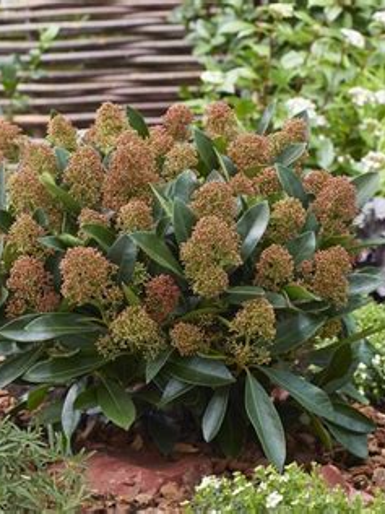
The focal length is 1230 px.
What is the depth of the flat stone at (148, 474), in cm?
310.5
